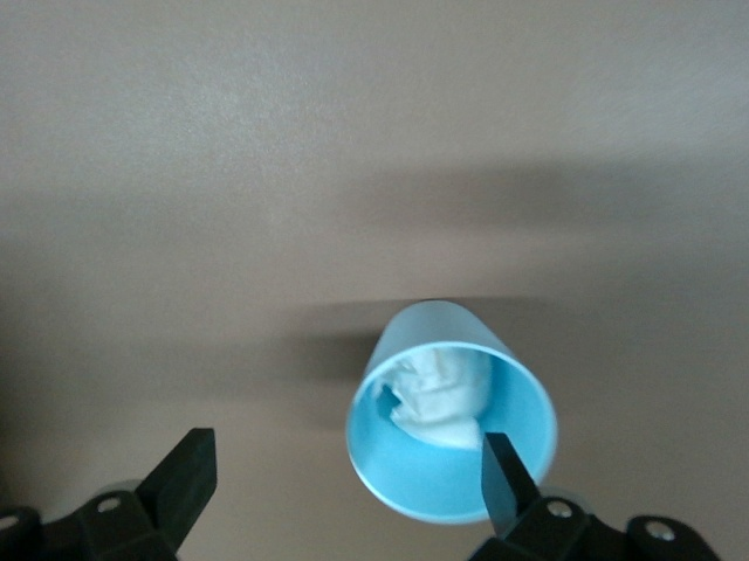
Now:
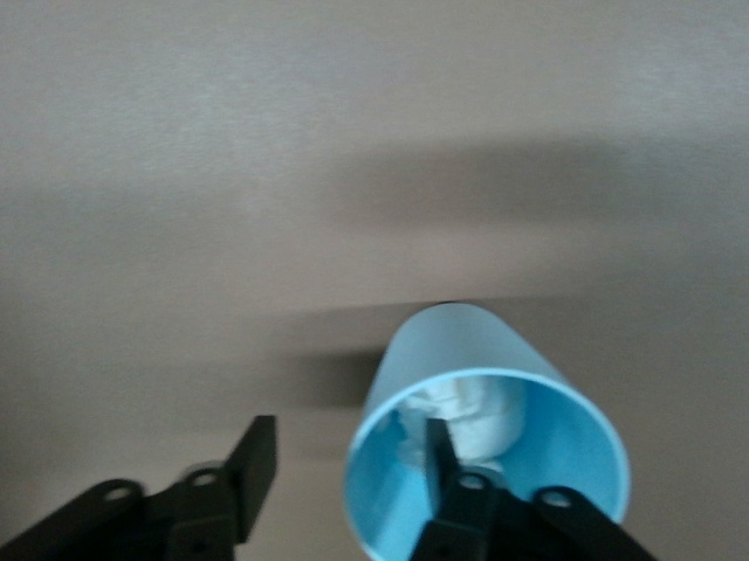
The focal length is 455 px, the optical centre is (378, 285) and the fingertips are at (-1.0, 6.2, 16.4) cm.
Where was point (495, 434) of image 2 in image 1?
[469, 401]
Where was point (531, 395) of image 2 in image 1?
[496, 371]
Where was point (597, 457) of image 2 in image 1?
[540, 417]
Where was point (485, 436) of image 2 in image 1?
[461, 402]
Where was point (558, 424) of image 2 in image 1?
[513, 395]
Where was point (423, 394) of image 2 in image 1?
[409, 370]
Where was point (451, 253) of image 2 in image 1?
[436, 258]
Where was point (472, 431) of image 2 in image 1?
[451, 398]
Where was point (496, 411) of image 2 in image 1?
[469, 384]
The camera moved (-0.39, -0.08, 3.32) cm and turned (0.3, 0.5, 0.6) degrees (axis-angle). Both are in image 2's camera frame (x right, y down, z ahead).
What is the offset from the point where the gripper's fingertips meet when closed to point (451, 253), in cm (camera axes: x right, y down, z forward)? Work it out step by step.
Same point in image 1: (436, 258)
Lens distortion: small
Corrected for the turn = (436, 258) rotated by (-0.3, -0.5, -0.6) degrees = (432, 260)
Parallax in x = 432 − 451 = -19 px
Pixels from centre = 432 − 378 = 54 px
Depth = (focal length × move right − pixels from centre × move ahead) / parallax = (455 × (-0.39) − 54 × 3.32) / (-19) = (-177.45 − 179.28) / (-19) = -356.73 / (-19) = 18.8 cm
Right of the camera = (x − centre x) × depth / focal length = (451 − 378) × 18.8 / 455 = 3.0 cm
Down from the camera = (y − centre y) × depth / focal length = (253 − 285) × 18.8 / 455 = -1.3 cm
From the fingertips = (right, down, depth) − fingertips = (3.0, -1.3, 18.8) − (-1.0, 6.2, 16.4) = (4.0, -7.5, 2.4) cm
Between the fingers? no
